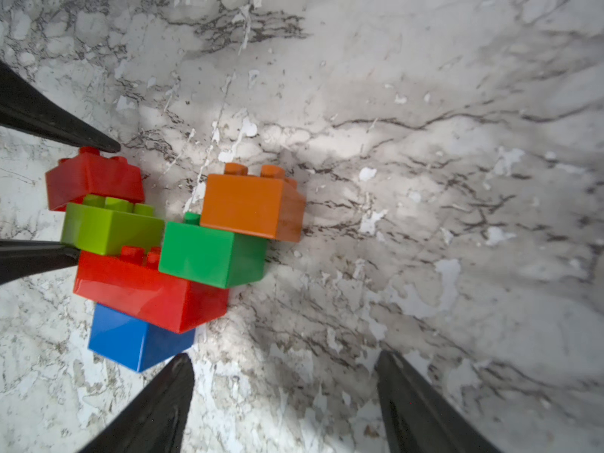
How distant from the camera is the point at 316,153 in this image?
11.7cm

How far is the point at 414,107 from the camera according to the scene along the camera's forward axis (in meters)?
0.108

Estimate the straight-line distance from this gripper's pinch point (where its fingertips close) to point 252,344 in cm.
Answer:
2.6

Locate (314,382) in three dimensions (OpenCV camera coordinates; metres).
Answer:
(0.005, 0.062, 0.108)

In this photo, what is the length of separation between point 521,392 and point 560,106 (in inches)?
3.63

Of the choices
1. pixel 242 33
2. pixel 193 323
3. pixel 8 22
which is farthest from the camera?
pixel 8 22

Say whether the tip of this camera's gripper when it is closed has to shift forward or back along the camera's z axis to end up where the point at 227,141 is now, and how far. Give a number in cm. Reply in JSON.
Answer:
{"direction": "forward", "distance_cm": 3.4}

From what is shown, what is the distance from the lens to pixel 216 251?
8.7cm

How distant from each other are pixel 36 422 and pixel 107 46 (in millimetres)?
236

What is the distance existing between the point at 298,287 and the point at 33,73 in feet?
0.862

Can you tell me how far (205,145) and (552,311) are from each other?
15.6cm

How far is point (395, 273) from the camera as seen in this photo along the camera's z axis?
0.343ft

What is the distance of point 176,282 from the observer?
3.59 inches

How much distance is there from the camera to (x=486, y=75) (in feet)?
0.338

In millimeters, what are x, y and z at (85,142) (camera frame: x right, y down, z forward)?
(-104, -37, 112)

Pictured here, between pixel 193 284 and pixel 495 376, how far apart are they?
0.111m

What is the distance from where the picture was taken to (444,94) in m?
0.106

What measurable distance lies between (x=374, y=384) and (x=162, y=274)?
0.092m

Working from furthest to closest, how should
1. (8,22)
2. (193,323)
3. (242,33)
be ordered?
(8,22), (242,33), (193,323)

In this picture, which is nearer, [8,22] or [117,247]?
[117,247]

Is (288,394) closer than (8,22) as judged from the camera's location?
Yes

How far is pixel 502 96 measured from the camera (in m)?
0.101

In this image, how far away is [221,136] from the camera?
131mm

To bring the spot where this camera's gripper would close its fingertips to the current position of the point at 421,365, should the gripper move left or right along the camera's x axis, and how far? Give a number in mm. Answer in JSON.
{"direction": "right", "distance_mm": 52}

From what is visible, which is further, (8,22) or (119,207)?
(8,22)

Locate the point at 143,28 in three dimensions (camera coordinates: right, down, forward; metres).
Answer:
(-0.102, -0.119, 0.153)

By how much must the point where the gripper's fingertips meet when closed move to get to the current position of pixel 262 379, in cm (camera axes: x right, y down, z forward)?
(-1.0, 1.4, 1.9)
